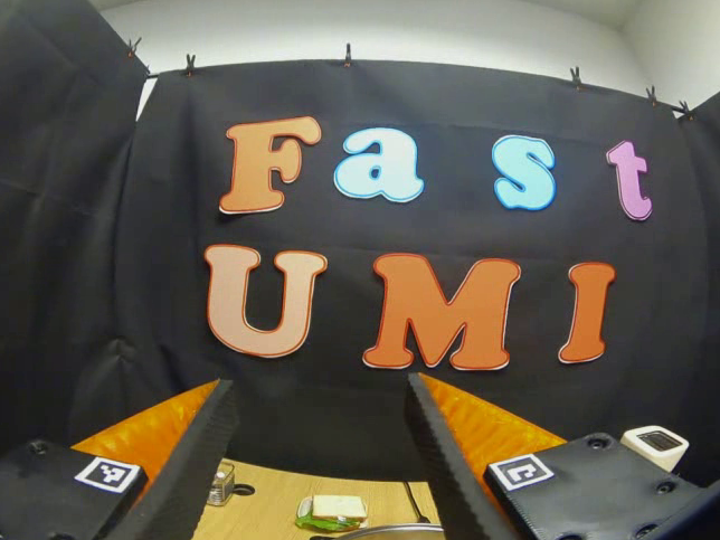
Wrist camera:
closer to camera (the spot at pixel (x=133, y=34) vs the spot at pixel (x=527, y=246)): the spot at pixel (x=527, y=246)
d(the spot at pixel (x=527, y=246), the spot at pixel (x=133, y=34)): 282.7 cm
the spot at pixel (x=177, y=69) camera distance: 91.7 cm
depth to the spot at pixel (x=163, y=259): 81.5 cm
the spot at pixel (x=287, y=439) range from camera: 79.8 cm
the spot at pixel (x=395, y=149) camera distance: 86.9 cm
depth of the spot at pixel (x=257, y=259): 83.3 cm
